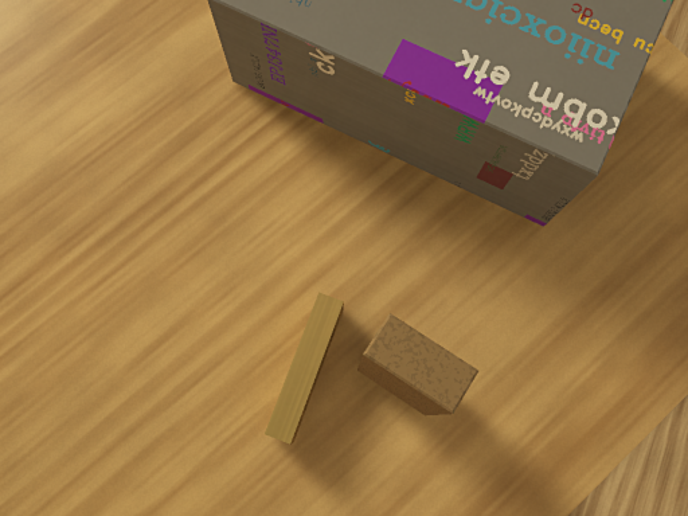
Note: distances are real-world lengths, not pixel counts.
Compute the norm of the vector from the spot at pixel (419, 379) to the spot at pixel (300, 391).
2.7 in
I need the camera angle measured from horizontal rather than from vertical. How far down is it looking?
76°
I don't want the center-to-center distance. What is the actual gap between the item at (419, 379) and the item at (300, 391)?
0.6 in
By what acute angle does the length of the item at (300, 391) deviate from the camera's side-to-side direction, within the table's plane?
70°
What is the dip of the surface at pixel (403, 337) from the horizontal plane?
0°
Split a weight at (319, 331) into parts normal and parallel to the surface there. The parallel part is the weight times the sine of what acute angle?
0°
